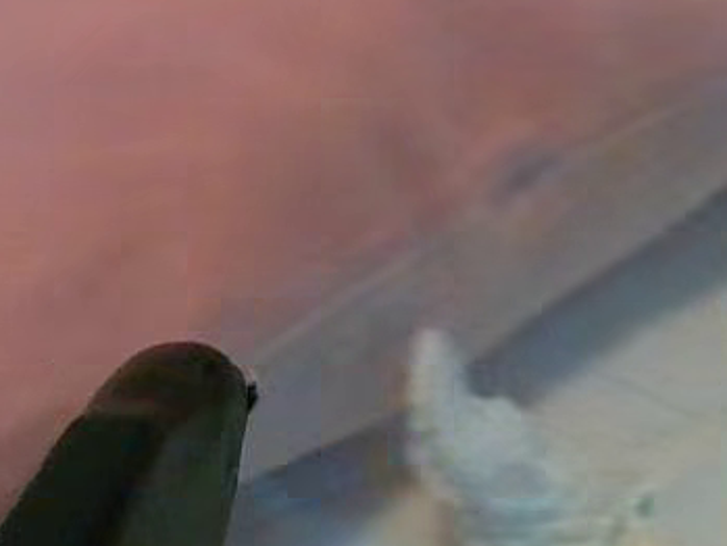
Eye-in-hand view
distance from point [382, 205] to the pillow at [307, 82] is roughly 2.7 centimeters
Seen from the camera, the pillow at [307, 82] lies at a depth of 16.0 centimeters.
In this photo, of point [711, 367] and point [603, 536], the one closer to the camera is point [603, 536].
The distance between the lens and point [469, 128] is 17.2 centimeters.
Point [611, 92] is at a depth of 18.5 centimeters.
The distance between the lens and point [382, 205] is 16.6 centimeters.
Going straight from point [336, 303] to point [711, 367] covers 14.7 centimeters.
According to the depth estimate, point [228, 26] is 16.1 centimeters from the camera.
